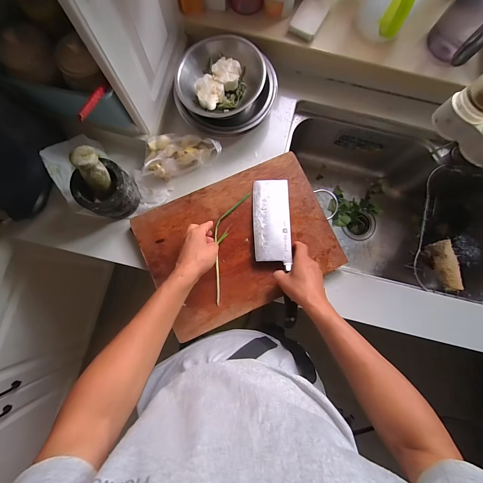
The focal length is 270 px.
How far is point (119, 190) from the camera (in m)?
0.502
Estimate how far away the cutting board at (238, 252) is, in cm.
57.3
